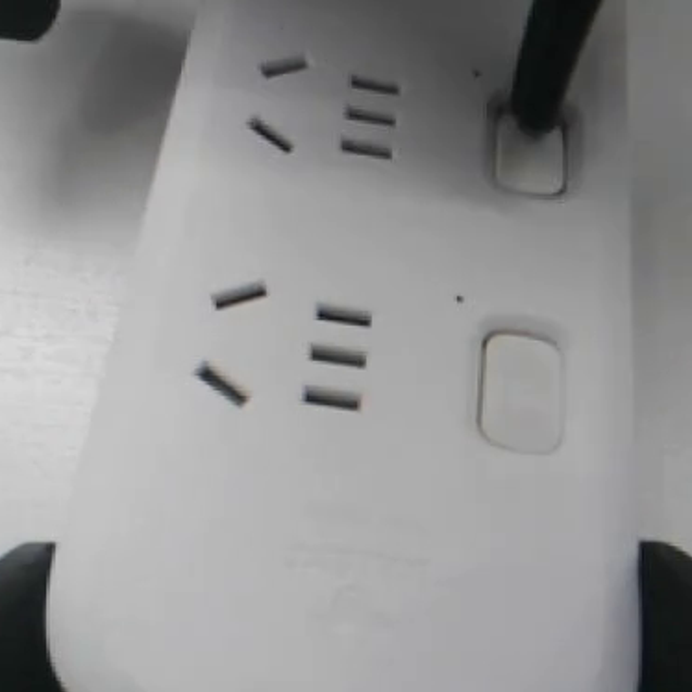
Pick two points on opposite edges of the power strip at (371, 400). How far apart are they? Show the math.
Physical size ≈ 7.0 cm
Opposite edges: (100, 400), (630, 400)
Size in the image = 630 - 100 = 530 px
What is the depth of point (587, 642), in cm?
10.7
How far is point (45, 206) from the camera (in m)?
0.160
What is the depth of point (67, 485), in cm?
14.0
